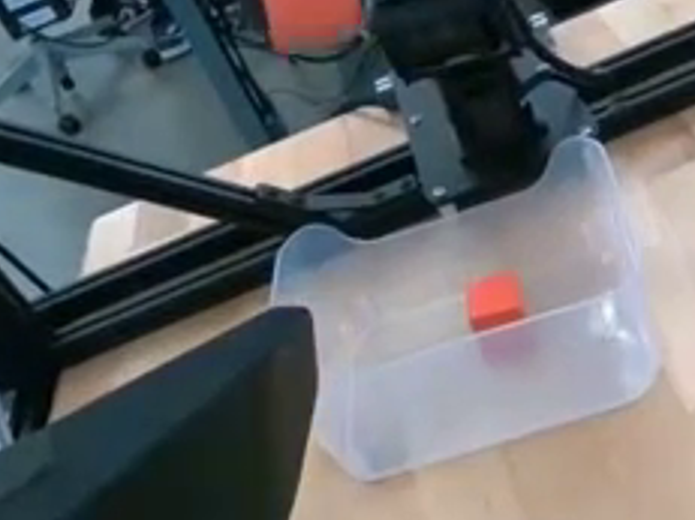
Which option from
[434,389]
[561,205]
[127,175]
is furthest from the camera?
[127,175]

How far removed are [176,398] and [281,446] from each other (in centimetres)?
2.3

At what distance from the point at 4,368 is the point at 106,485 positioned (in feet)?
2.188

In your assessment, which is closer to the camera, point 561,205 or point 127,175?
point 561,205

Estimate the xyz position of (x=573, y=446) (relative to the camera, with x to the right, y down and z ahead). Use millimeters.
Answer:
(115, 94, 483)

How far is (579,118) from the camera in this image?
63.1 cm

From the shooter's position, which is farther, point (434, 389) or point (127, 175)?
point (127, 175)

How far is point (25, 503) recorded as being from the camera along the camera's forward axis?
0.235ft

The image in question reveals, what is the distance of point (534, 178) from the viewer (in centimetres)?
59.8

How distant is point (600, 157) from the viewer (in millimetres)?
524

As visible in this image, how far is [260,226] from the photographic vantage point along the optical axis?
67.7 cm

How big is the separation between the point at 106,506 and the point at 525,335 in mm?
396

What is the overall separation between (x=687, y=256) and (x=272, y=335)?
1.577 feet

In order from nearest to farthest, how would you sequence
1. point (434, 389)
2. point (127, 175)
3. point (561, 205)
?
1. point (434, 389)
2. point (561, 205)
3. point (127, 175)

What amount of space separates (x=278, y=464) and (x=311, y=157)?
2.273ft

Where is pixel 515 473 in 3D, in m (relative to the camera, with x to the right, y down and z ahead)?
(0.086, 0.107, 0.486)

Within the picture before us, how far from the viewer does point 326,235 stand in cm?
59.1

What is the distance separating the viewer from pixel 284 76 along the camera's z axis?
2.446 meters

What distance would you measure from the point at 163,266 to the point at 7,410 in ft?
0.451

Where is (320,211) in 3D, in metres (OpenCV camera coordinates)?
(-0.015, -0.033, 0.668)

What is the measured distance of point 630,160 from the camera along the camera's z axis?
631mm

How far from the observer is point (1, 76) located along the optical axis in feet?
11.081
